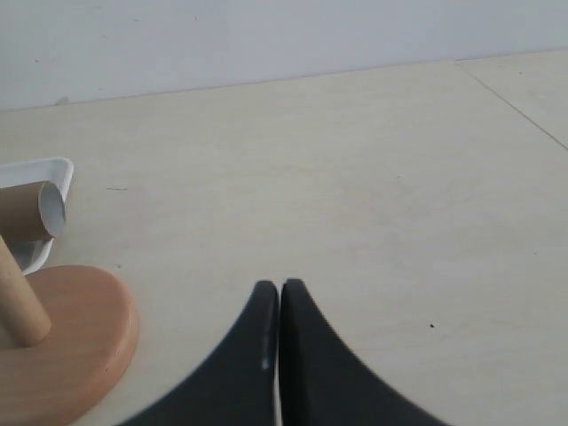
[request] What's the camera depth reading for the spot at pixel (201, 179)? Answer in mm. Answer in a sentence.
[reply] The distance from the camera to the spot at pixel (201, 179) comes out to 461 mm.
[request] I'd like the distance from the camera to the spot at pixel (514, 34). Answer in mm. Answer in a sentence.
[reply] The depth of the spot at pixel (514, 34) is 663 mm.
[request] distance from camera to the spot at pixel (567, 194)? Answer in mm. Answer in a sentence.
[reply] The camera is separated from the spot at pixel (567, 194) by 397 mm.
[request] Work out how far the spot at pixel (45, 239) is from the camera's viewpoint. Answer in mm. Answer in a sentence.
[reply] The spot at pixel (45, 239) lies at roughly 374 mm from the camera.
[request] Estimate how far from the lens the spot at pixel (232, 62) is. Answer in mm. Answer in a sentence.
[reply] The spot at pixel (232, 62) appears at a camera distance of 634 mm.
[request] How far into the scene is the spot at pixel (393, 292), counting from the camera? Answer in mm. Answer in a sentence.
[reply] The picture puts the spot at pixel (393, 292) at a depth of 324 mm.
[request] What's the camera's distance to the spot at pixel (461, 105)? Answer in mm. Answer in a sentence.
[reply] In this image, the depth of the spot at pixel (461, 105) is roughly 552 mm.
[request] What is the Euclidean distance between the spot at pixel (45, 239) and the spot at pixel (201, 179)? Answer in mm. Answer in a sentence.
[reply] The actual distance between the spot at pixel (45, 239) and the spot at pixel (201, 179) is close to 154 mm.
